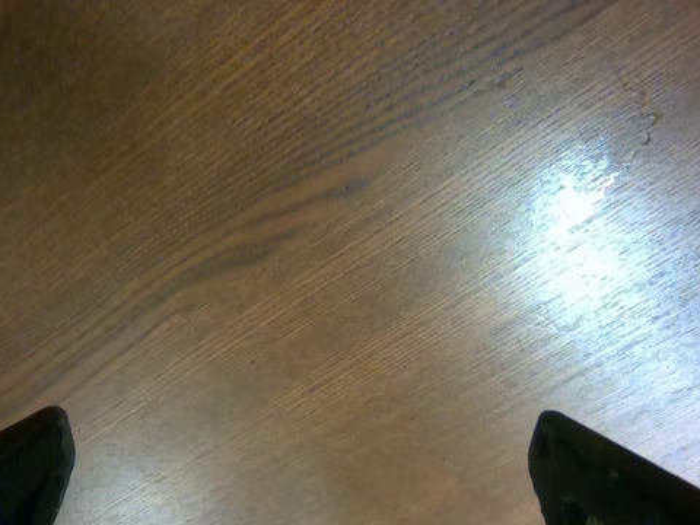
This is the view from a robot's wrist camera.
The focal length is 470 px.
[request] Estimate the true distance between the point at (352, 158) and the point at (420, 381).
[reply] about 12.0 cm
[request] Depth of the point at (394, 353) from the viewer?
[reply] about 23.8 cm
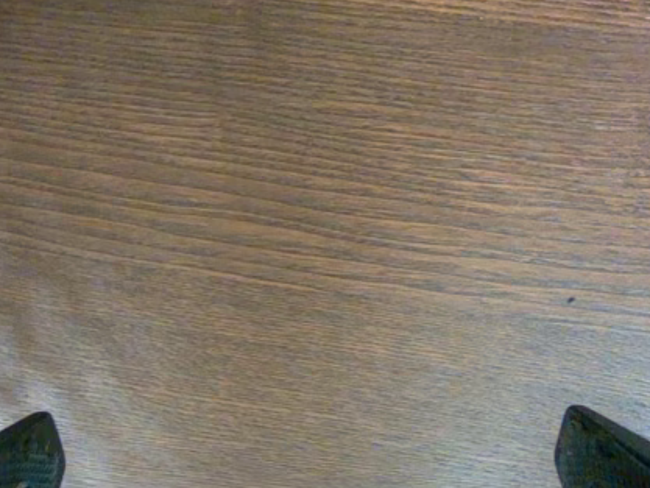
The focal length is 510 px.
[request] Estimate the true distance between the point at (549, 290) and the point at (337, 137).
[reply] about 9.9 cm
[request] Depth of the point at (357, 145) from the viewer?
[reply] about 18.9 cm
